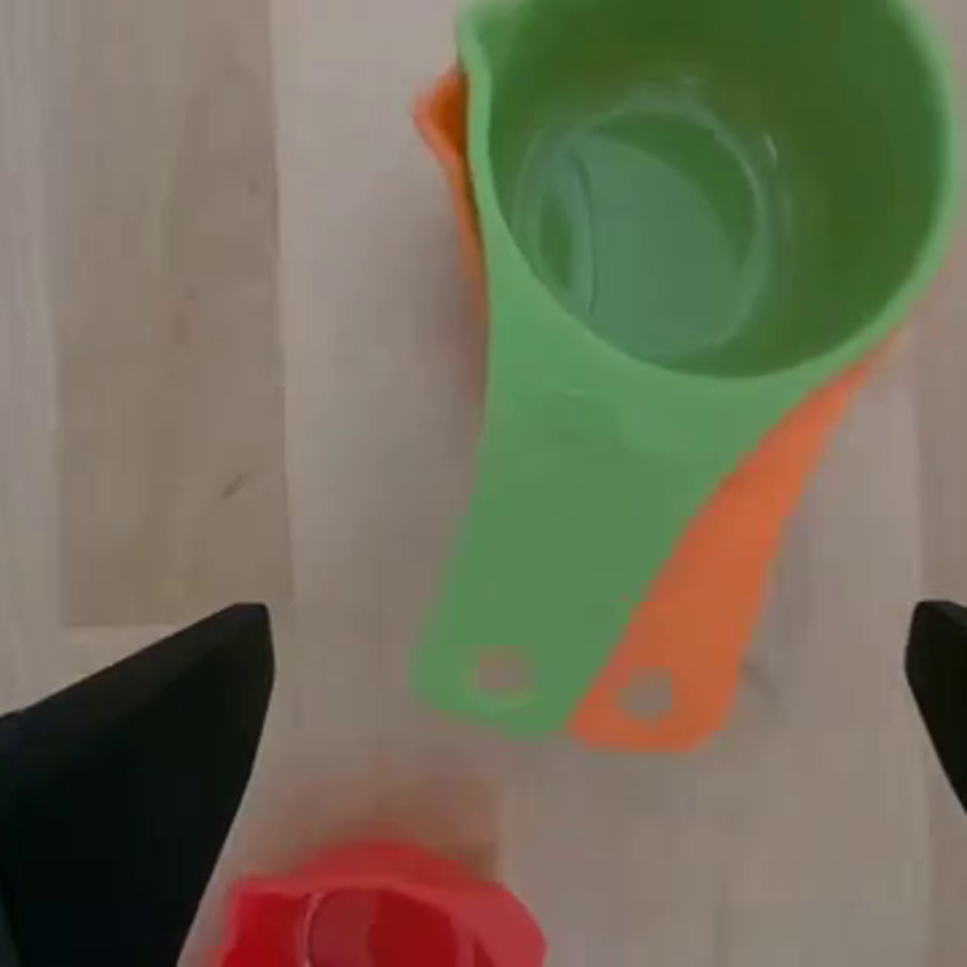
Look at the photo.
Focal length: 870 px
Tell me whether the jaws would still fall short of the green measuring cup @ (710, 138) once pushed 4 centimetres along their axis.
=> Yes
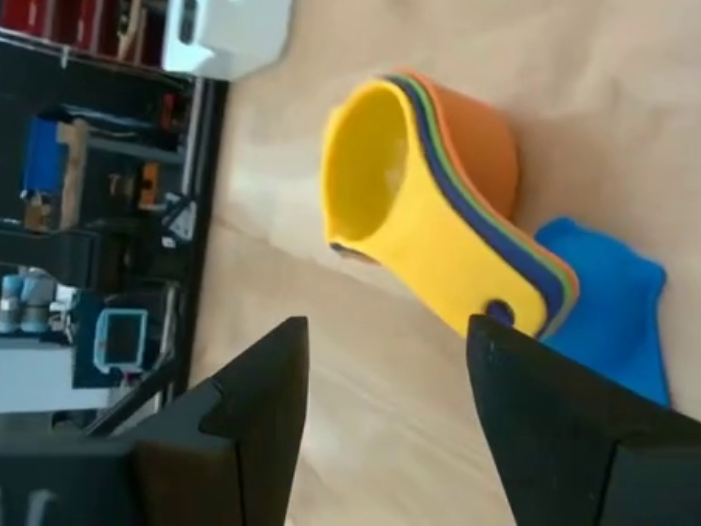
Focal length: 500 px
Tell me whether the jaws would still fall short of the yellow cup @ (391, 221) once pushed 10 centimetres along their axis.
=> No
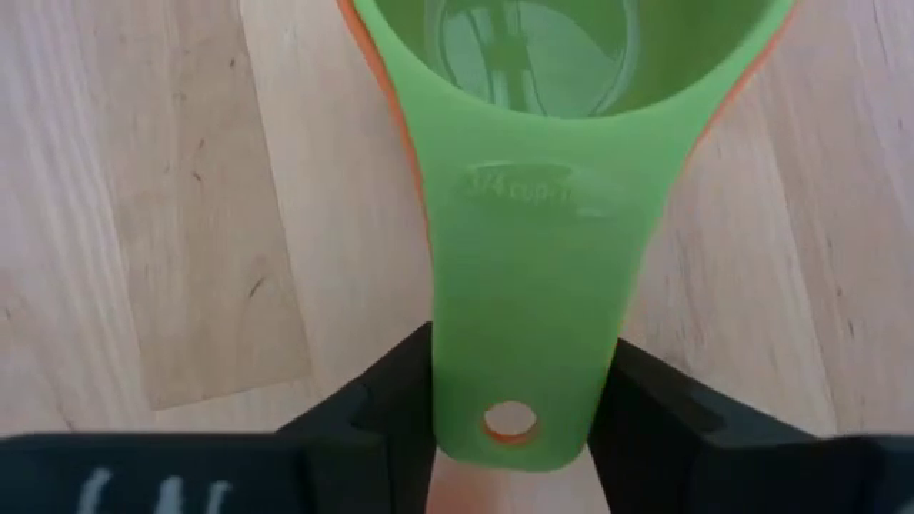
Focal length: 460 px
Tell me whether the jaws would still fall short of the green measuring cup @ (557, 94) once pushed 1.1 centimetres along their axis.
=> Yes
